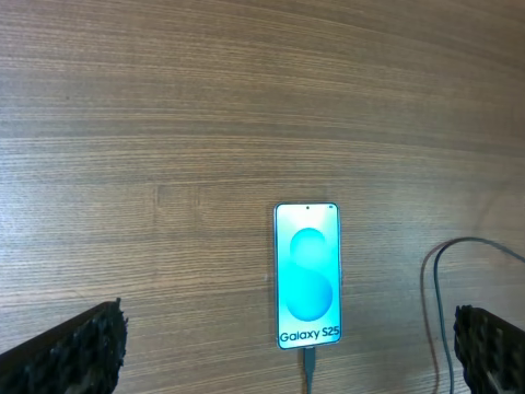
Q1. How far is the phone from where the picture was taken?
A1. Somewhere near 36.6 cm.

Q2. Give me the longest visible dimension of the phone.
A2. 14.3 cm or so.

Q3. How wide must the gripper open to fit around the phone?
A3. Just about 6.9 cm.

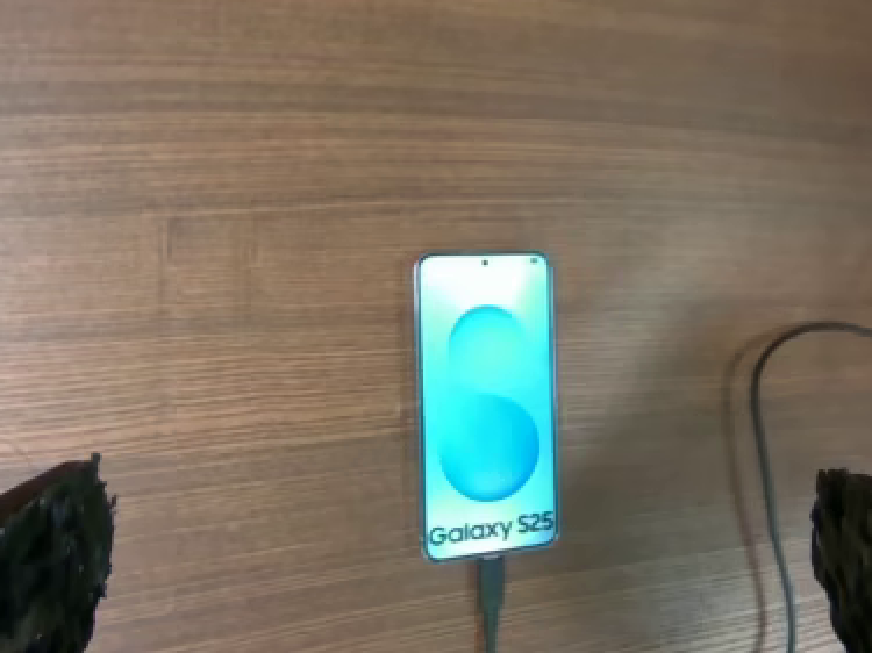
Q4. How far is the phone from where the picture was taken?
A4. Somewhere near 36.9 cm.

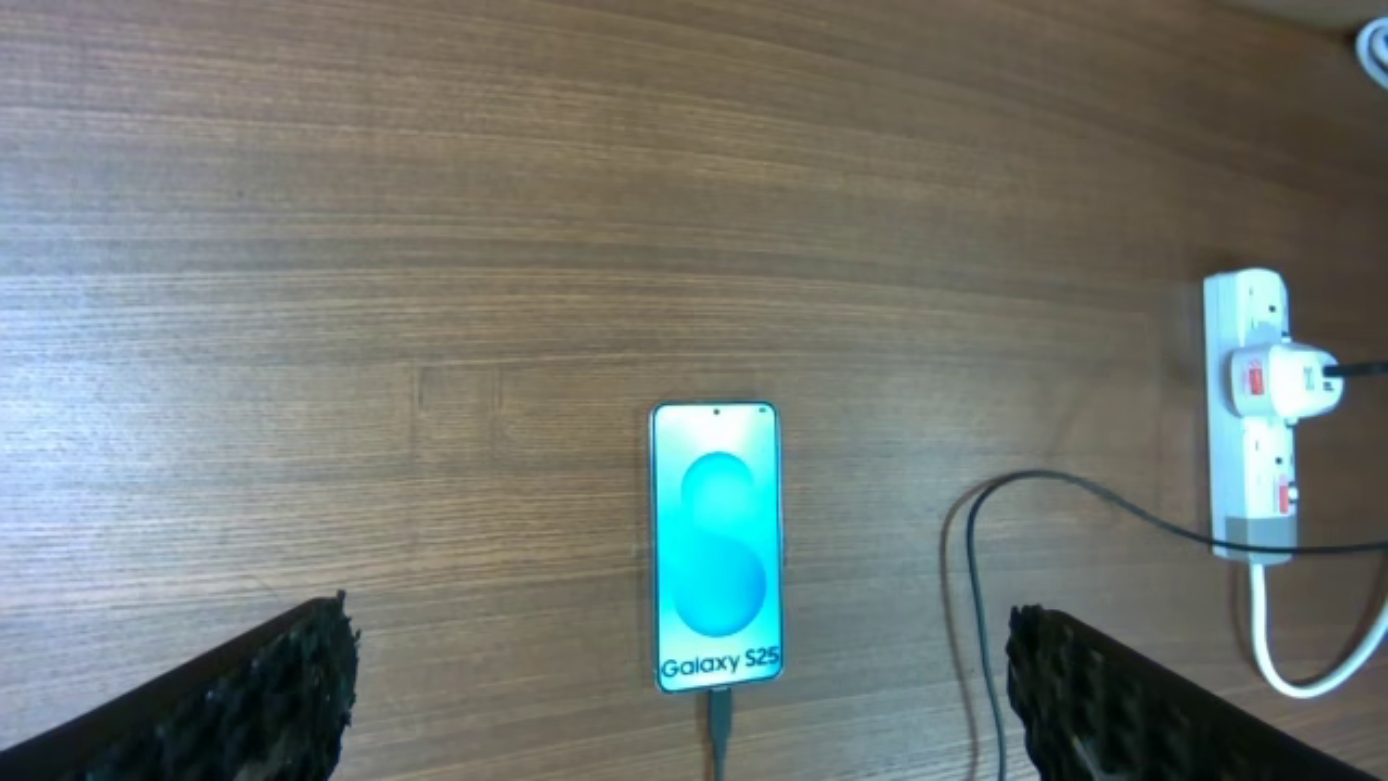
Q5. How far is the phone from where the picture was taken?
A5. Somewhere near 36.6 cm.

